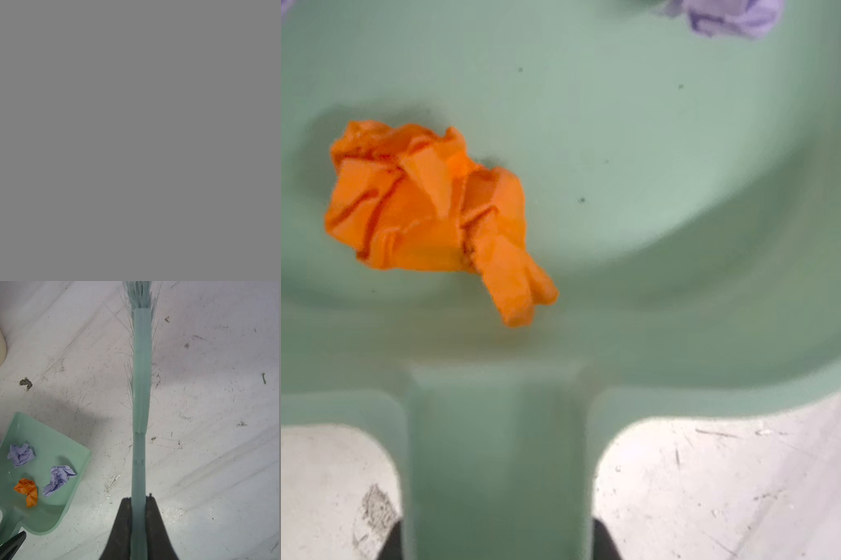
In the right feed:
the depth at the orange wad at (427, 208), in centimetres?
9.5 cm
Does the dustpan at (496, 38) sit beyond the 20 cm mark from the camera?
no
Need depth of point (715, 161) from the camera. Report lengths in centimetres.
10.9 cm
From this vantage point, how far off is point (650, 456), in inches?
6.7 in
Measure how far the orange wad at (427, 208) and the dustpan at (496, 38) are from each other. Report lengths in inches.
1.3 in
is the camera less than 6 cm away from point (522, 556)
no
